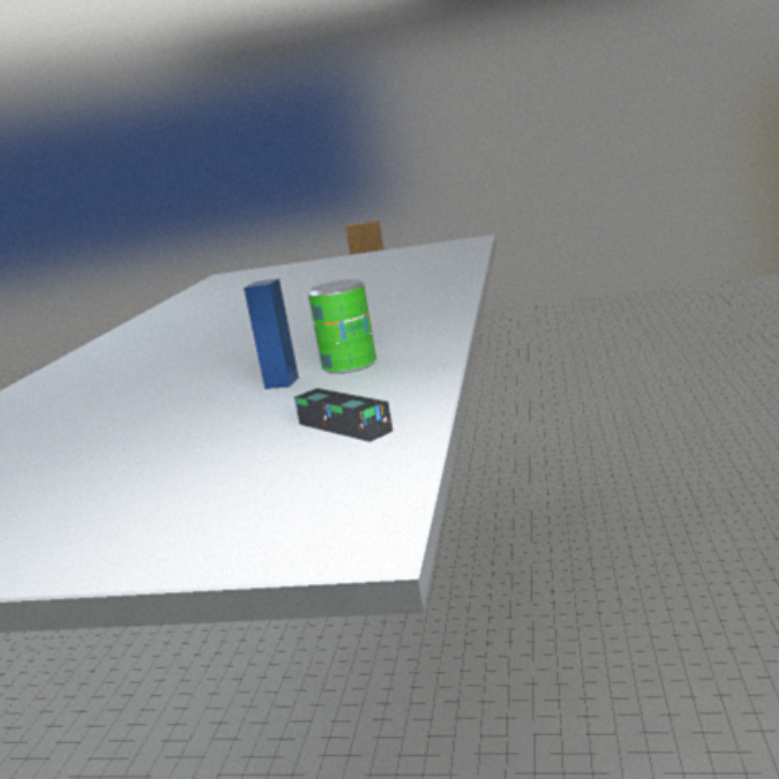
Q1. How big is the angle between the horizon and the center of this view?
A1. 17°

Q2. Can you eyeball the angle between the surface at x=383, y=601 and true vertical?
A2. 0°

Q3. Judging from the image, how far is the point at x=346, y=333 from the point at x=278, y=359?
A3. 92 mm

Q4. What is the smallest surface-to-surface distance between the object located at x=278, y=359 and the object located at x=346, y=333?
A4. 32 mm

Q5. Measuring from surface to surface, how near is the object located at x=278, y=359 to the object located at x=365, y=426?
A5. 146 mm

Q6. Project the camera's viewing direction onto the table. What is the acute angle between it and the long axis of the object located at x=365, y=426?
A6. 40°

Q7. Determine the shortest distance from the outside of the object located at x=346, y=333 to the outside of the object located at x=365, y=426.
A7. 158 mm

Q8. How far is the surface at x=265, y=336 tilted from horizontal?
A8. 90°

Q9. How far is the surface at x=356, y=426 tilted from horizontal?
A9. 90°

